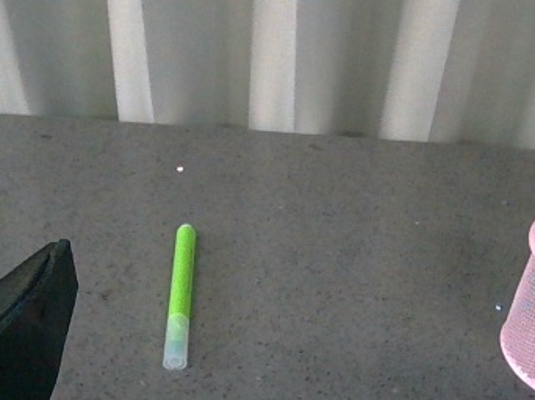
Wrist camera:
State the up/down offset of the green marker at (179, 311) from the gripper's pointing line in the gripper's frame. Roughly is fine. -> 26 cm down
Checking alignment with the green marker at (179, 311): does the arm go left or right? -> left
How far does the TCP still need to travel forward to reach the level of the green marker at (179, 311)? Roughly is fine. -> 24 cm
